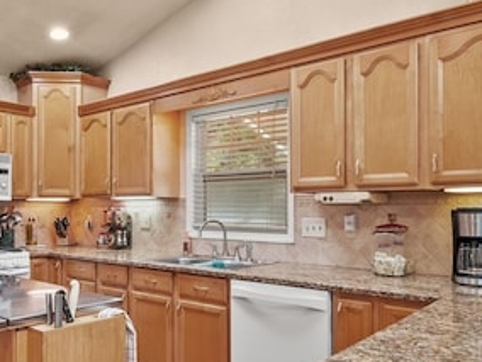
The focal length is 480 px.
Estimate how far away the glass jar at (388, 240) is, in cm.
272.1
